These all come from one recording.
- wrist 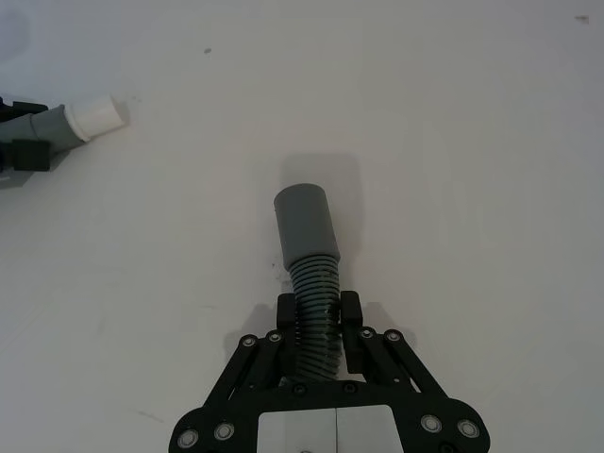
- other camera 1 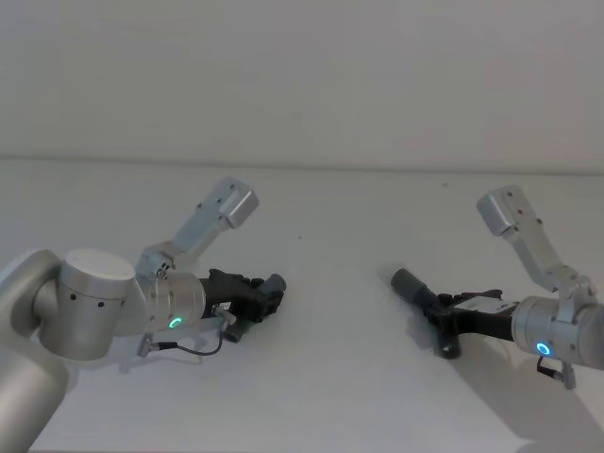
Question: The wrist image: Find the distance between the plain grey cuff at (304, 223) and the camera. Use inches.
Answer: 6.8 inches.

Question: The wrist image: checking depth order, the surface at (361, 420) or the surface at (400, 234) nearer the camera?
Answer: The surface at (361, 420).

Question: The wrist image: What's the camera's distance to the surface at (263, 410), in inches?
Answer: 4.0 inches.

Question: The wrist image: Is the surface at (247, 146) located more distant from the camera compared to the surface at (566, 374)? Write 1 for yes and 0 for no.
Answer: 1

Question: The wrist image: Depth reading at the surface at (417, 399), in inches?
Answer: 4.0 inches.

